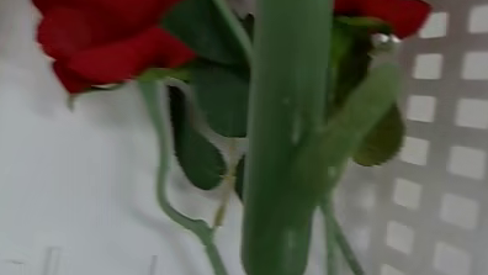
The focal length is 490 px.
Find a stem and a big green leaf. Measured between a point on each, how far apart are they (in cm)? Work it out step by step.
Stem: at (150, 94), depth ≈ 24.8 cm
Big green leaf: at (203, 164), depth ≈ 24.8 cm
Offset in the image plane ≈ 4.5 cm
Depth offset = 24.8 − 24.8 = 0.0 cm
Total distance = √(offset in the image plane² + depth offset²) = √(4.5² + 0.0²) = 4.5 cm
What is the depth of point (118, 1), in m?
0.208
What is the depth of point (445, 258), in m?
0.245
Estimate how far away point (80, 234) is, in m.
0.244
